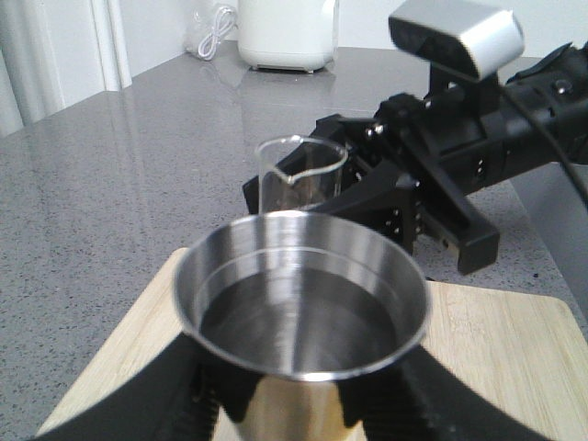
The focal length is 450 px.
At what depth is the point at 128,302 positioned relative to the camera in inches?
12.47

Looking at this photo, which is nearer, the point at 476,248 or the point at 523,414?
the point at 476,248

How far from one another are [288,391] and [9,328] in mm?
289

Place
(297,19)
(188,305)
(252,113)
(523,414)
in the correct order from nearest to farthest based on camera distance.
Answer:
(188,305)
(523,414)
(252,113)
(297,19)

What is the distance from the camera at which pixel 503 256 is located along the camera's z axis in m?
0.379

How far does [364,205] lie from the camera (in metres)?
0.223

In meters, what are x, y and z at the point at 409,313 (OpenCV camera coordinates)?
(0.026, 0.025, 0.102)

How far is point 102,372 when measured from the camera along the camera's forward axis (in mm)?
241

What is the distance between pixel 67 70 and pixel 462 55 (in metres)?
0.662

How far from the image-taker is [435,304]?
296 mm

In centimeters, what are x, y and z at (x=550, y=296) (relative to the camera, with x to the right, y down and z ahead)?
(18.8, 6.9, 33.6)

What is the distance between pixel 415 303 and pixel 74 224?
37.9 centimetres

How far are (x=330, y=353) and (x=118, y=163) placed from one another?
46.9 cm

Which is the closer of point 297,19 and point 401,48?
point 401,48

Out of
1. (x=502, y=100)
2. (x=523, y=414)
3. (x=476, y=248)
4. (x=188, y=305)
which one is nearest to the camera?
(x=188, y=305)

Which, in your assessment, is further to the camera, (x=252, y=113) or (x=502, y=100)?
(x=252, y=113)

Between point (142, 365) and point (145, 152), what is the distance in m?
0.357

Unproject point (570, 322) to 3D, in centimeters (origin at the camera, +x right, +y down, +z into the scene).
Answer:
(17.1, 7.5, 28.3)

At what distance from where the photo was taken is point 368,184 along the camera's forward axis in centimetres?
22.8

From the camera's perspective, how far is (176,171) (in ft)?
1.677

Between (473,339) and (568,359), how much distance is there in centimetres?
5.0

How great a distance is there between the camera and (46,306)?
312 millimetres

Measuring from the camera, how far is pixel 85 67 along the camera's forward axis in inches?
28.96
